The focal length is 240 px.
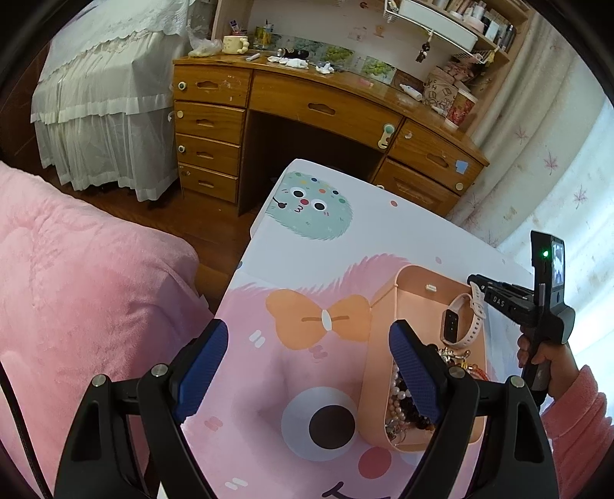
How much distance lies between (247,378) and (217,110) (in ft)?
2.817

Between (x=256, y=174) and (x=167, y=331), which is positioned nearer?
(x=167, y=331)

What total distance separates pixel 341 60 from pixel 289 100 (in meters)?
0.562

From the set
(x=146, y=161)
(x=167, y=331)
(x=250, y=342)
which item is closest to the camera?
(x=250, y=342)

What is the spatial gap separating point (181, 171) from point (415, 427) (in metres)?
1.185

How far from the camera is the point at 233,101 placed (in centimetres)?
65.1

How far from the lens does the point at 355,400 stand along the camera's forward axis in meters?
0.180

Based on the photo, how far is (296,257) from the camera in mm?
250

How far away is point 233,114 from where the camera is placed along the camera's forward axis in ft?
2.270

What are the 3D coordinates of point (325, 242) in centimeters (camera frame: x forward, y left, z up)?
(27.2, -2.3, 2.0)

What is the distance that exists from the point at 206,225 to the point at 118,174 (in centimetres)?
60.2

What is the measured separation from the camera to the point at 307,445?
149 mm

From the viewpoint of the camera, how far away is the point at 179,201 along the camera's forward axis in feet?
3.482

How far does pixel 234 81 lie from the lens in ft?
1.928

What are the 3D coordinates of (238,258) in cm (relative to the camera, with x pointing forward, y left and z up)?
(98.4, 28.5, 0.9)

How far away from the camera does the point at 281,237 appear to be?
10.26 inches

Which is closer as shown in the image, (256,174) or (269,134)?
(269,134)

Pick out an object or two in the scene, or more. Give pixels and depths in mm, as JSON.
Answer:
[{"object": "watch", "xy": [461, 321], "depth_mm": 238}]
